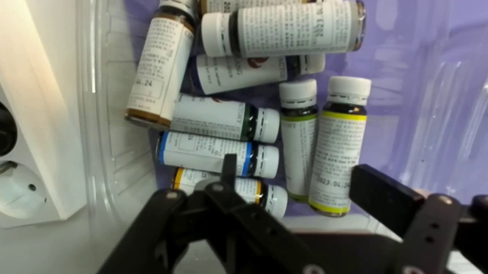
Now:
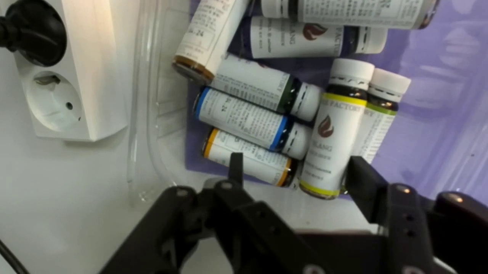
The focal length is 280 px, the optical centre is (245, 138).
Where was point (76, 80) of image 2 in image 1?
[33, 161]
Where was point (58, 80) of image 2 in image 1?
[15, 165]
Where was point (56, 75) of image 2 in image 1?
[13, 161]
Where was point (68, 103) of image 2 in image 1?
[30, 185]
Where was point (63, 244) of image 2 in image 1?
out of view
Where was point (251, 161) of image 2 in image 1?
hidden
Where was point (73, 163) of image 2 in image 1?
[49, 241]
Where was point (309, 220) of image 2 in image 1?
hidden
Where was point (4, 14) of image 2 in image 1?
out of view
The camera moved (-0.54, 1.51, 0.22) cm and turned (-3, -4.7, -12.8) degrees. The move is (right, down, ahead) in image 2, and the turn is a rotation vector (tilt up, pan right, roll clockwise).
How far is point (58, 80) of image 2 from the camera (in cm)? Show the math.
Same point in image 1: (15, 165)
Lens distortion: small
Corrected for the turn = (15, 165) rotated by (3, 4.7, 12.8) degrees = (52, 103)
Disparity in y = 103 - 80 = 23 px
Pixels from centre = 103 - 138 = -35 px
Depth = (focal length * move down - pixels from centre * move ahead) / disparity = (280 * 1.51 - (-35) * 0.22) / 23 = (422.8 - (-7.7)) / 23 = 430.5 / 23 = 18.7 cm
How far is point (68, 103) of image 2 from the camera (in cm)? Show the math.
Same point in image 1: (30, 185)
Lens distortion: small
Corrected for the turn = (30, 185) rotated by (3, 4.7, 12.8) degrees = (62, 125)
Disparity in y = 125 - 103 = 22 px
Pixels from centre = 125 - 138 = -13 px
Depth = (focal length * move down - pixels from centre * move ahead) / disparity = (280 * 1.51 - (-13) * 0.22) / 22 = (422.8 - (-2.86)) / 22 = 425.66 / 22 = 19.3 cm
